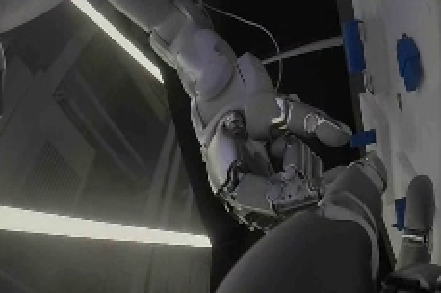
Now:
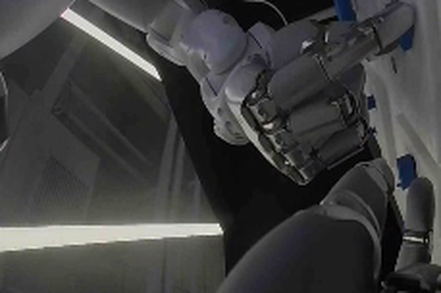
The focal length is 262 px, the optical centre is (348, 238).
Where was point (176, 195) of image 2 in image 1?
[168, 201]
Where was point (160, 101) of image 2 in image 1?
[161, 104]
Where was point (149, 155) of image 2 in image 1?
[145, 156]
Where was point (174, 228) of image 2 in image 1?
[163, 234]
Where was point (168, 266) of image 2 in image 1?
[153, 272]
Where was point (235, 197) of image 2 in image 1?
[227, 213]
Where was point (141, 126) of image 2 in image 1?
[140, 126]
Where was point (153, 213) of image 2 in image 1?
[143, 215]
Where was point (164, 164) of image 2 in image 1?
[159, 169]
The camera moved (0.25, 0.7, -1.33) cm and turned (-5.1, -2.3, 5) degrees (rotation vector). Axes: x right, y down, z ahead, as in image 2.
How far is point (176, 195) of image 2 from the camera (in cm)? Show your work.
Same point in image 1: (168, 201)
Lens distortion: too large to triangulate
Estimated depth ≈ 216.3 cm
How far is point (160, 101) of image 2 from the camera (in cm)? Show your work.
Same point in image 1: (161, 104)
Lens distortion: too large to triangulate
Estimated depth ≈ 221.2 cm
